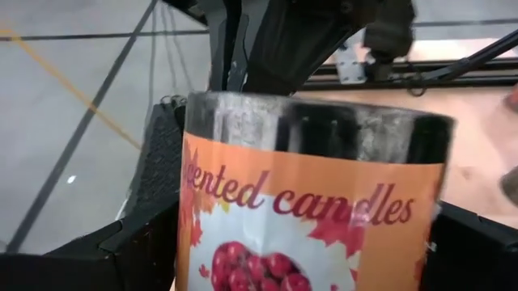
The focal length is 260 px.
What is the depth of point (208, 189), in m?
0.07
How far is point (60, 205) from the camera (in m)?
1.40
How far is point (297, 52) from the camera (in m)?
0.09
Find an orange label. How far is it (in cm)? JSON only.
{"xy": [301, 222], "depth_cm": 5.8}
